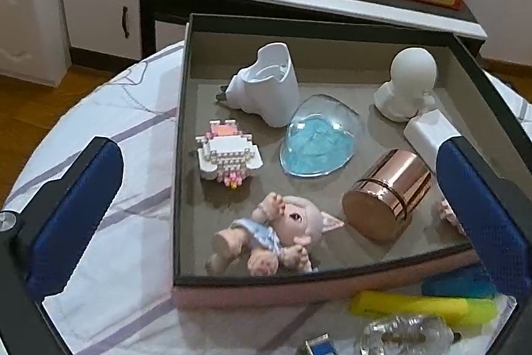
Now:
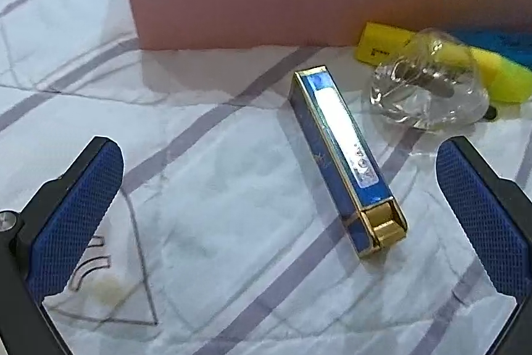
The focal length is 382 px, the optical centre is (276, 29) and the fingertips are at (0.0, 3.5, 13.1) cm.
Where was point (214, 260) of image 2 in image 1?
out of view
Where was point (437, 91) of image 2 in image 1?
[412, 341]
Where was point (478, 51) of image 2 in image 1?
[448, 302]
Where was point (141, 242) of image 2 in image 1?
out of view
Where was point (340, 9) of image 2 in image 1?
[340, 288]
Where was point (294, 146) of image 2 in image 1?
out of view
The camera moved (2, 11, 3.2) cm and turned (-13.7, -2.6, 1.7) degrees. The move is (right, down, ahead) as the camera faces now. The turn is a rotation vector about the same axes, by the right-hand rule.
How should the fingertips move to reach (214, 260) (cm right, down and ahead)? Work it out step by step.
Same point in image 1: out of view, so can't triangulate
Depth ≈ 11.4 cm
Right of the camera ≈ -2.1 cm
Down from the camera ≈ 8.0 cm
Offset = (right, down, depth) - fingertips = (-2.1, 8.0, 11.4) - (0.0, 3.5, 13.1) = (-2.1, 4.5, -1.7) cm
Is that point where the fingertips would close? no
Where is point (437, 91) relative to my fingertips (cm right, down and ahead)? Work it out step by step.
Same point in image 1: (412, 341)
Lens distortion: too large to triangulate
Depth ≈ 15.7 cm
Right of the camera ≈ 7.1 cm
Down from the camera ≈ 2.7 cm
Offset = (right, down, depth) - fingertips = (7.1, 2.7, 15.7) - (0.0, 3.5, 13.1) = (7.1, -0.8, 2.6) cm
Is that point where the fingertips would close? no
